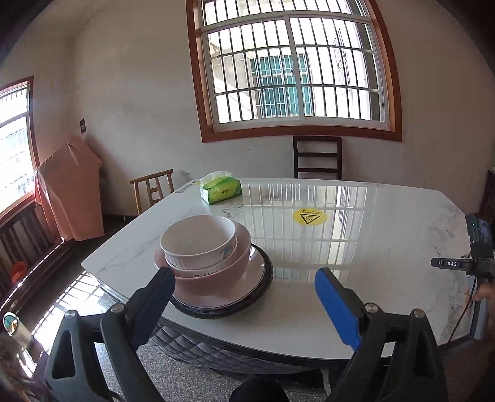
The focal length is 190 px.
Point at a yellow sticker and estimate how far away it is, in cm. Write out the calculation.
Pixel: (310, 217)
Opposite edges: (292, 216), (327, 216)
Size in the image = 327 - 292 = 35 px
Real size ≈ 9.8 cm
Distance = focal length × real size / size in the image = 190 × 9.8 / 35 = 53.2 cm
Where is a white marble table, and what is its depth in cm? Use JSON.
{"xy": [386, 248], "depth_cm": 33.4}
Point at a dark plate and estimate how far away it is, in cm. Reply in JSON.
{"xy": [266, 279], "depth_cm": 28.4}
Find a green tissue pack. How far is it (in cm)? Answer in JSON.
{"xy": [220, 191], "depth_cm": 64.5}
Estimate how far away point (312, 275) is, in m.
0.317
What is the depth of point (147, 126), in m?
1.440
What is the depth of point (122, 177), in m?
1.799
